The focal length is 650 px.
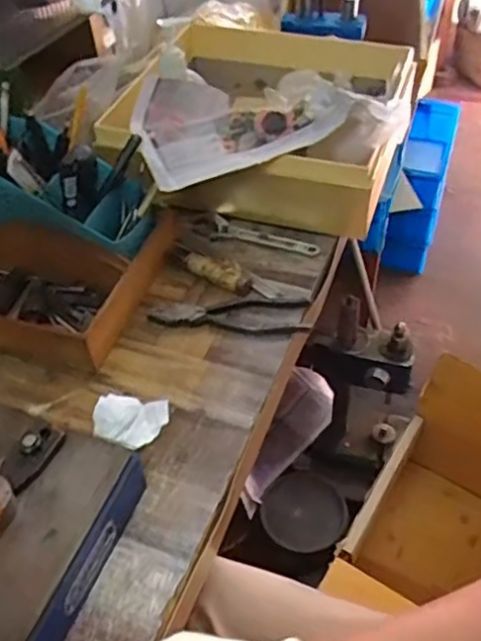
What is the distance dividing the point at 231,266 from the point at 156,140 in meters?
0.147

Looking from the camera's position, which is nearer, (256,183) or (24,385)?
(24,385)

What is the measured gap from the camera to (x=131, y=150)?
2.124 feet

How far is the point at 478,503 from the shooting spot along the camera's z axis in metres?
1.004

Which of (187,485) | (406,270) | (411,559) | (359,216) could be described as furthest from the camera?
(406,270)

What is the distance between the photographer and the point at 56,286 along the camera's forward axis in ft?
2.136

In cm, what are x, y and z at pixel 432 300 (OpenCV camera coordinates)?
(50.5, -5.4, 169.7)

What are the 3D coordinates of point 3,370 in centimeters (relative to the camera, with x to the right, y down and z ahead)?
(-21.9, 4.6, 60.1)

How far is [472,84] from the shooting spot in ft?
7.650

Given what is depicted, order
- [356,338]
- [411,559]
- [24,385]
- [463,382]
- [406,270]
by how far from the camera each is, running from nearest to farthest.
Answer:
[24,385] → [463,382] → [411,559] → [356,338] → [406,270]

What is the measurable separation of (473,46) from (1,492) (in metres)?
2.286

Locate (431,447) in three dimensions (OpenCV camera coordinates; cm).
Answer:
(28.5, 19.0, 96.8)

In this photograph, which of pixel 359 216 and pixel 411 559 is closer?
pixel 359 216

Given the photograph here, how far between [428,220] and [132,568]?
134.1 cm

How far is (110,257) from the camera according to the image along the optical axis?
61.8 cm

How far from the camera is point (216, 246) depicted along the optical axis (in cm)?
70.9

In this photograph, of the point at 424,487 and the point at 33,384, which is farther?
the point at 424,487

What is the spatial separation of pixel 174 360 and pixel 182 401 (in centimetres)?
4.8

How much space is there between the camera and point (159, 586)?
0.463m

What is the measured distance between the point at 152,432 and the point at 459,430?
0.533 meters

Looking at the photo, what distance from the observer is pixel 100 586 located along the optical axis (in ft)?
1.537

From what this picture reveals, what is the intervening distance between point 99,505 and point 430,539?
27.32 inches

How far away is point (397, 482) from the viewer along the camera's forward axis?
104.9 centimetres
